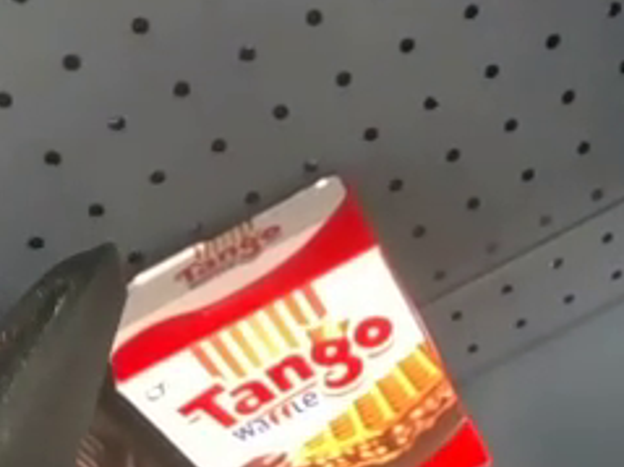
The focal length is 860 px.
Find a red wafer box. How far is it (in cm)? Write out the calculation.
Location: (298, 387)
Edge pixels: (170, 440), (419, 313)
Size in pixels = sqrt((419 - 170)^2 + (440 - 313)^2) = 280 px
True size: about 9.9 cm
Depth = focal length * true size / size in pixels = 860 * 9.9 / 280 = 30.4 cm
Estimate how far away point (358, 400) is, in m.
0.321
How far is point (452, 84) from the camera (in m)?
0.313
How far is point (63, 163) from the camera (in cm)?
29.2
